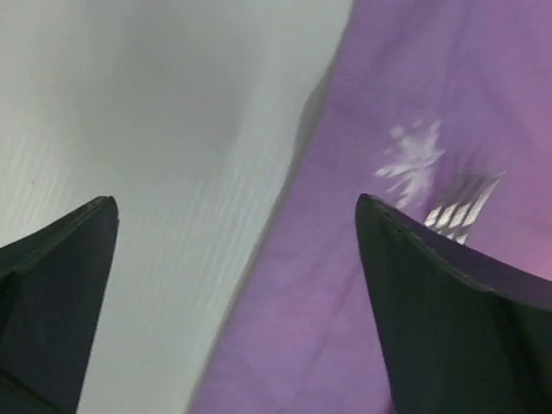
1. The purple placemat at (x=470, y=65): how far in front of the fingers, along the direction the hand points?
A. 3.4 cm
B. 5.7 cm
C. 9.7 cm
C.
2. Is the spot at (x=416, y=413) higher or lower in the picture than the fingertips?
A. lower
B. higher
A.
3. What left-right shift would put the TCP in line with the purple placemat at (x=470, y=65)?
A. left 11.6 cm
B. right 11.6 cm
B.
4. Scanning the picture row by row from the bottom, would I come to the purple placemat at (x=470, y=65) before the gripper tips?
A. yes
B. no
B.
